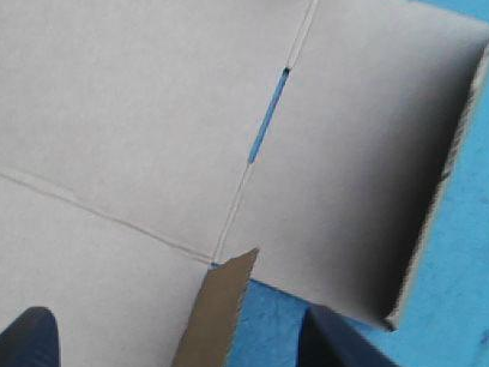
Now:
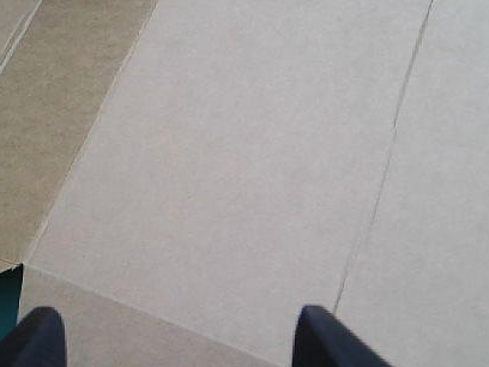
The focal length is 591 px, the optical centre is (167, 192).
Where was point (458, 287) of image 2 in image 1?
out of view
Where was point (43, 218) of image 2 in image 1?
out of view
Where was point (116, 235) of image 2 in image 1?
out of view
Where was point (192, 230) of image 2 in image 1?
out of view
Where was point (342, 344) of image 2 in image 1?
on the gripper
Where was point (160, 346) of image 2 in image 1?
out of view
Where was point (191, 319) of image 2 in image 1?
out of view
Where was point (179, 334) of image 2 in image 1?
out of view
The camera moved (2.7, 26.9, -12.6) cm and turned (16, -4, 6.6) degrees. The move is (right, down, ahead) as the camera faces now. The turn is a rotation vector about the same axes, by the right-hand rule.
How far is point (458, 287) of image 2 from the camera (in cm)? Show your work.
In image 1: out of view, so can't triangulate
Depth by eye ~ 33.7 cm
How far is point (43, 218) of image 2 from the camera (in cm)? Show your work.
In image 1: out of view, so can't triangulate
Depth by eye ~ 38.2 cm
